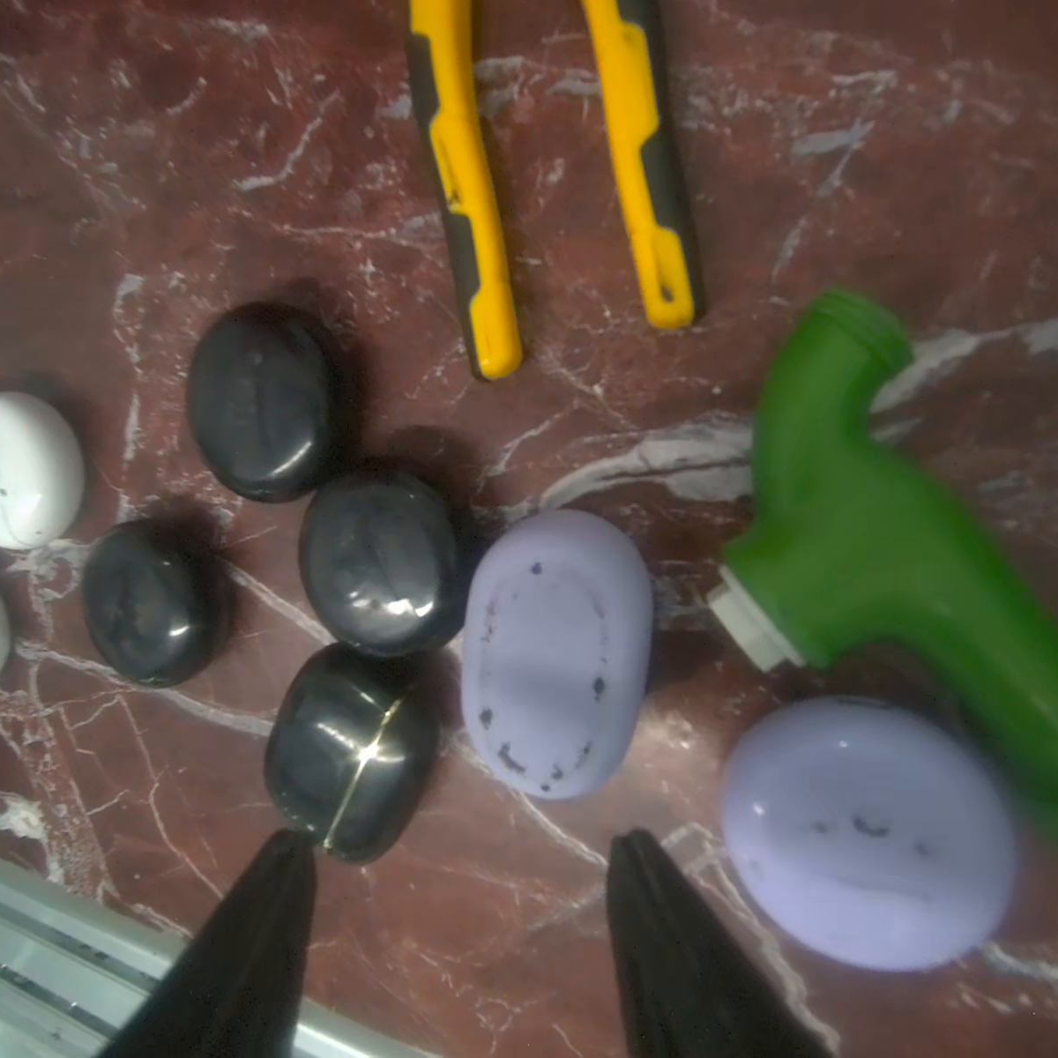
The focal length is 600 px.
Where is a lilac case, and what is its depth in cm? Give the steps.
Position in the image: (554, 651)
Edges: (543, 799), (565, 511)
Size in pixels = √((565 − 543)² + (799 − 511)²) = 289 px
Physical size ≈ 5.9 cm
Distance from the camera = focal length × physical size ÷ size in pixels = 600 × 5.9 ÷ 289 = 12.2 cm
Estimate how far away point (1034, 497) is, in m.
0.11
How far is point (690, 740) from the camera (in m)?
0.14
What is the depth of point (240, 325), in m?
0.15
